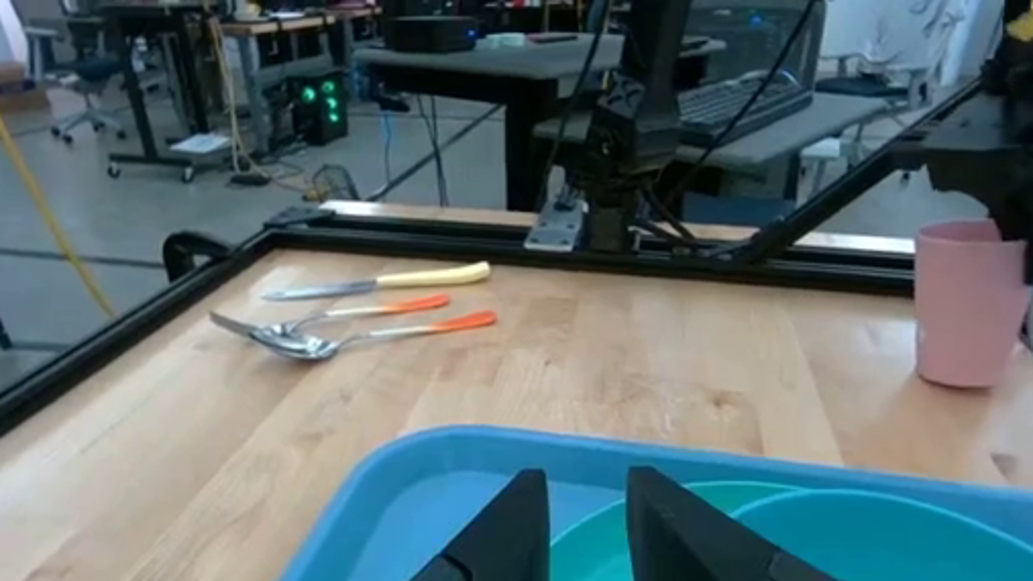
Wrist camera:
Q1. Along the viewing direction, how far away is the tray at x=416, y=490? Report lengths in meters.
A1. Roughly 0.377 meters from the viewpoint.

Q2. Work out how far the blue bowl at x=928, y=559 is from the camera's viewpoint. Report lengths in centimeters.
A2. It's roughly 24.8 centimeters from the lens.

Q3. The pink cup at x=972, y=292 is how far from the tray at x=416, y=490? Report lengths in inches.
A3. Somewhere around 15.2 inches.

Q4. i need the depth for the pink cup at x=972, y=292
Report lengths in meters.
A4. I'd say 0.436 meters.

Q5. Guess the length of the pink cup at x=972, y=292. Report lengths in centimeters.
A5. Estimated 11.6 centimeters.

